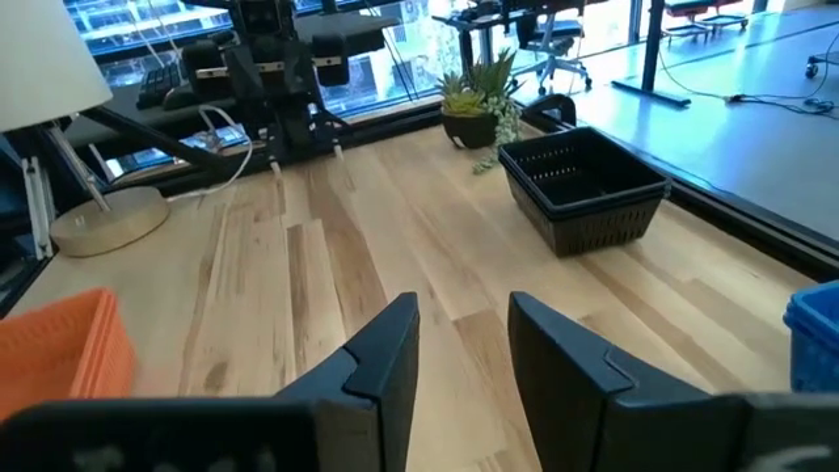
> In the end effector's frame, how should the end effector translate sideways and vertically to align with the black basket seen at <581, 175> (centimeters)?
right by 17.6 / down by 5.3
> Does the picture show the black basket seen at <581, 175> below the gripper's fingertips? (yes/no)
No.
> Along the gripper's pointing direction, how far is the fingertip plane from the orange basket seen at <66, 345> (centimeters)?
20.7
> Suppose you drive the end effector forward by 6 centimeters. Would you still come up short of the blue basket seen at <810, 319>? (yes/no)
Yes.
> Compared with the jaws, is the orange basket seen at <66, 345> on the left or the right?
left
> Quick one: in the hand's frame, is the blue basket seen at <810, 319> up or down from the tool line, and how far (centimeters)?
down by 6.6
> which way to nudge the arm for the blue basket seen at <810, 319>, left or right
right
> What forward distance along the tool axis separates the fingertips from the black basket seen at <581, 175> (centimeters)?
40.8
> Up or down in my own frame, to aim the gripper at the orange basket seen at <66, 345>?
down
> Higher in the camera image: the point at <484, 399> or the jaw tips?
The jaw tips.
